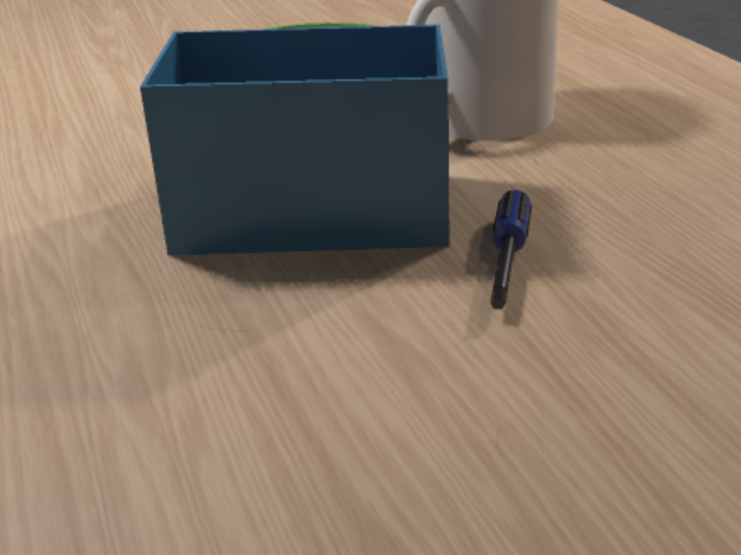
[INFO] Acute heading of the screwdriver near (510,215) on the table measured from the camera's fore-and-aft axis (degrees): 13
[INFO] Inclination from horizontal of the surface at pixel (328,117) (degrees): 90
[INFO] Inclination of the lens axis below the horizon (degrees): 30
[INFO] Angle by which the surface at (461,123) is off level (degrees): 90
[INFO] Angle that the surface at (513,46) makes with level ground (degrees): 90
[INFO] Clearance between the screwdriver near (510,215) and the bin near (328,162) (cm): 2.1
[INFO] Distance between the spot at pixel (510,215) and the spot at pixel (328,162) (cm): 9.4
